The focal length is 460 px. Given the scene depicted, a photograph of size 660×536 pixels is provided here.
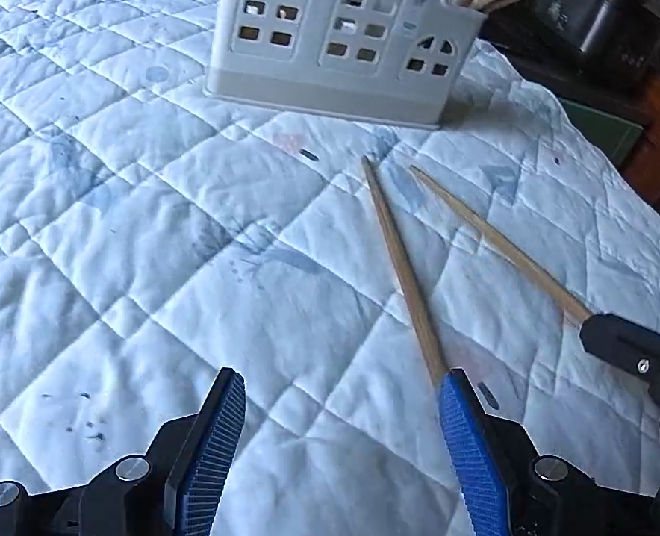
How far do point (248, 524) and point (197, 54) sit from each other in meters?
0.365

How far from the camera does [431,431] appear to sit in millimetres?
176

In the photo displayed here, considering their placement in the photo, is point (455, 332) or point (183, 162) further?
point (183, 162)

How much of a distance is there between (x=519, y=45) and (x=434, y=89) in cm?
67.0

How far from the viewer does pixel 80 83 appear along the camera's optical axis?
0.291 metres

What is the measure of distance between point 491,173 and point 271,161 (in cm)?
17.3

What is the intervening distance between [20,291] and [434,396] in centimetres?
18.6

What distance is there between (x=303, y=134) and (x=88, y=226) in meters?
0.159

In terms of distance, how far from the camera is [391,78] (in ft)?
1.059

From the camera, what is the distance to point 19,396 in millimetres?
139

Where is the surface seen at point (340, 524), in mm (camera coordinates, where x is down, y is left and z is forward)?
(89, -3, 142)

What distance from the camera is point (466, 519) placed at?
15.2 cm

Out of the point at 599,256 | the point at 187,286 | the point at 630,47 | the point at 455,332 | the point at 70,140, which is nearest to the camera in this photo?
the point at 187,286

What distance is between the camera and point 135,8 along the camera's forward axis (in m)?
0.419

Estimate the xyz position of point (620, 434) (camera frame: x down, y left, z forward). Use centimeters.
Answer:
(8.8, -15.2, 19.6)

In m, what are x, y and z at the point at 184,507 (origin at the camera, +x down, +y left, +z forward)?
(0.042, 0.026, 0.070)

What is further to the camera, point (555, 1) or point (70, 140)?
point (555, 1)

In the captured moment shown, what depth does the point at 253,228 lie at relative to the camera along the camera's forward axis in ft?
0.758

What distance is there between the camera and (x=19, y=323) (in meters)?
0.159

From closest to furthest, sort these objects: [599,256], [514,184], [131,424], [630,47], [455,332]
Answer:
[131,424] → [455,332] → [599,256] → [514,184] → [630,47]

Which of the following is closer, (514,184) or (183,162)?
(183,162)

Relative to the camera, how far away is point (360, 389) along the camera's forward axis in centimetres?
18.2
